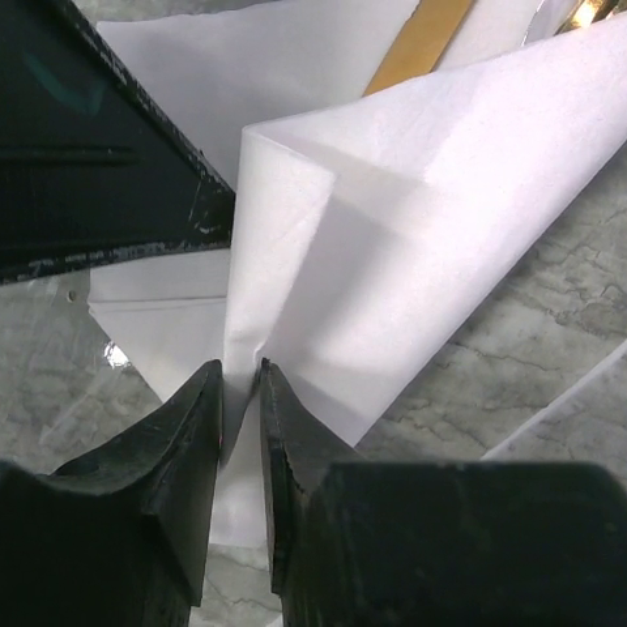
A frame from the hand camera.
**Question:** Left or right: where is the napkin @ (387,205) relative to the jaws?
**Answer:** right

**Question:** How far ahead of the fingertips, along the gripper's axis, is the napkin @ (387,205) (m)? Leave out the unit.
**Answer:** 0.029

